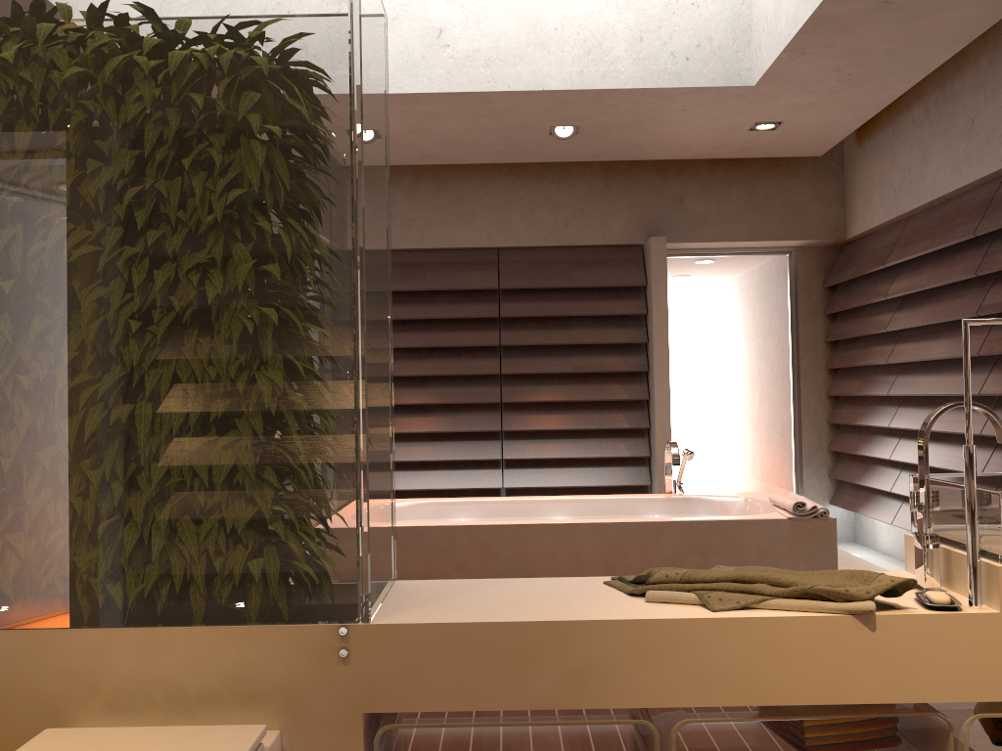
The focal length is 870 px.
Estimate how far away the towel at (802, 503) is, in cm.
349.2
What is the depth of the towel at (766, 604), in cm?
161.9
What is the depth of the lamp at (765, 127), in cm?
494.3
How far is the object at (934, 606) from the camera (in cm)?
153.3
